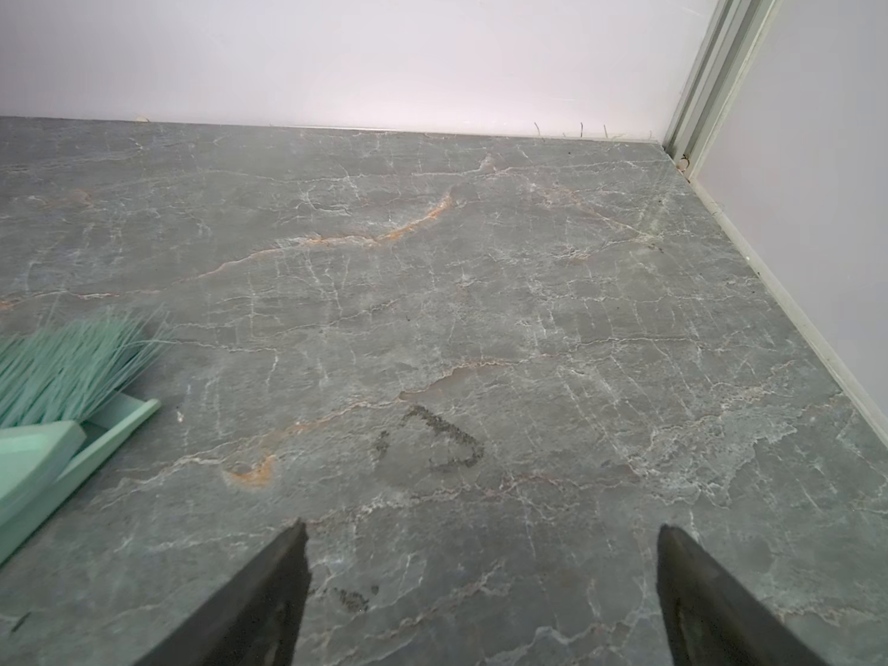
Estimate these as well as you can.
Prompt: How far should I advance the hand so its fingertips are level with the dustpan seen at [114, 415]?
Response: 8.5 centimeters

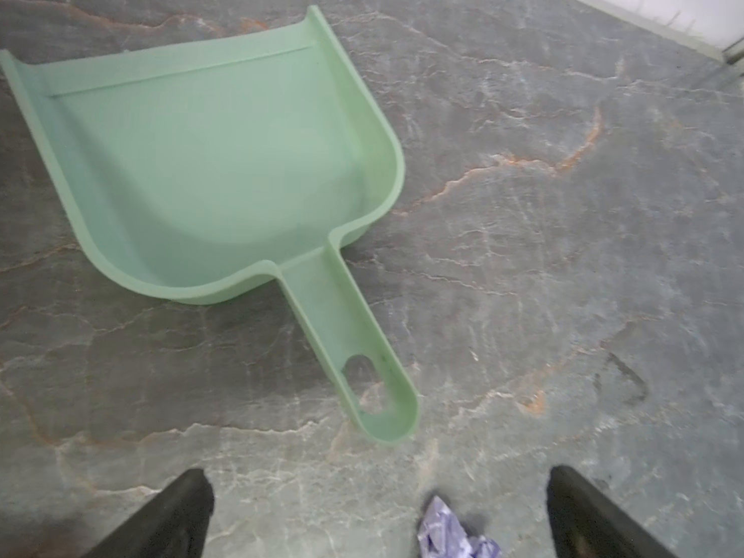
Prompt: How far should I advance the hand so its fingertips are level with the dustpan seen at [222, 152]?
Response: 12.2 centimeters

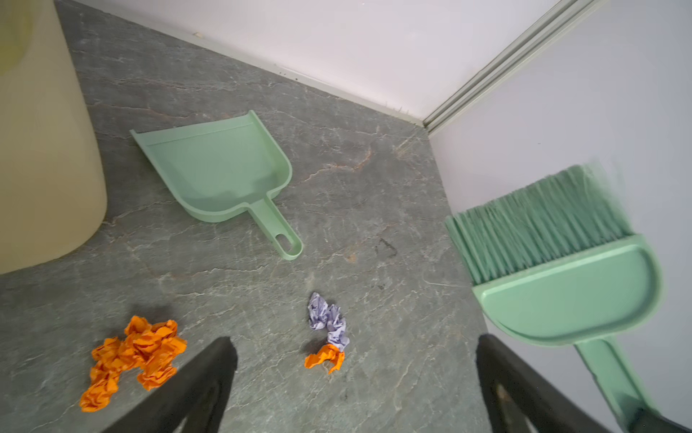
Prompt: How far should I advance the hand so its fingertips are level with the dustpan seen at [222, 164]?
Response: 24.5 centimeters

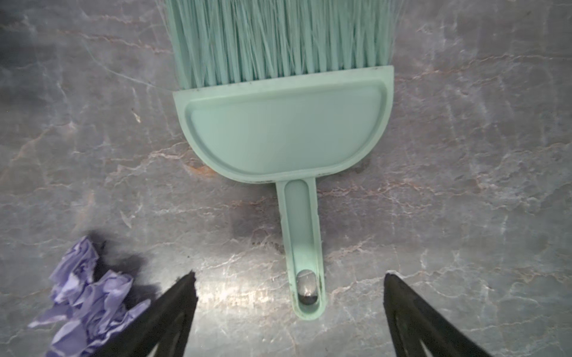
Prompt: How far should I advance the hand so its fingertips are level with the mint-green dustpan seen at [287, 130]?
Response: 5.6 centimeters

